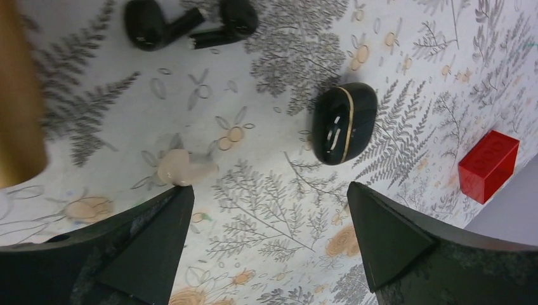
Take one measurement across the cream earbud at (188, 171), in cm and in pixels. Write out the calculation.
Real size ≈ 2.5 cm
Opposite edges: (162, 160), (204, 178)
Apparent size = √((204 - 162)² + (178 - 160)²) = 46 px
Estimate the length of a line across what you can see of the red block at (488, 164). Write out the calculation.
Real size ≈ 10.1 cm
Opposite edges: (463, 192), (513, 138)
Apparent size = √((513 - 463)² + (192 - 138)²) = 74 px
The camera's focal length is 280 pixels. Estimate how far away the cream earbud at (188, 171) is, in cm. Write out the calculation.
Depth = focal length · real size / apparent size = 280 · 2.5 / 46 = 15.2 cm
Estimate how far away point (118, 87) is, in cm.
11.2
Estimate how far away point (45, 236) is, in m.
0.127
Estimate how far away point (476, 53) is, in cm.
24.5
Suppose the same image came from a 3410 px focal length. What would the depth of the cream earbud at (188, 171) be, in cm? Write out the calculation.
Depth = focal length · real size / apparent size = 3410 · 2.5 / 46 = 185.3 cm
